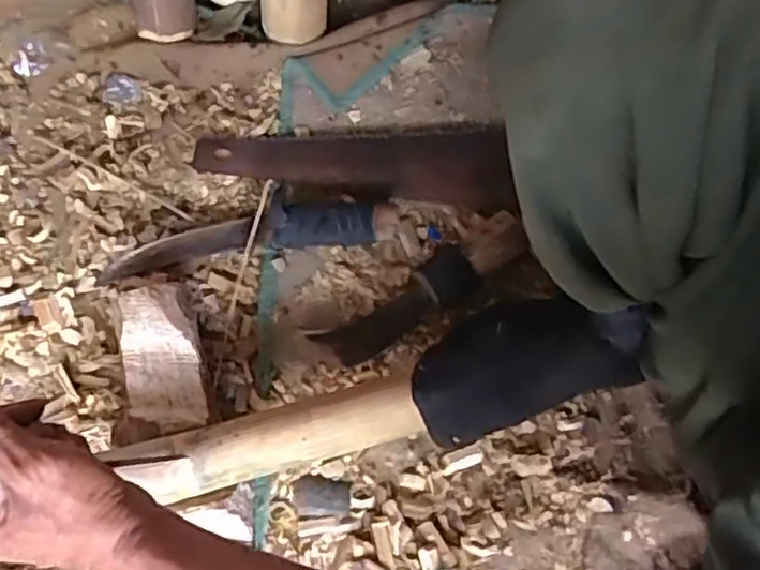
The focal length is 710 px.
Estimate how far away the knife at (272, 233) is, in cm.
70.3
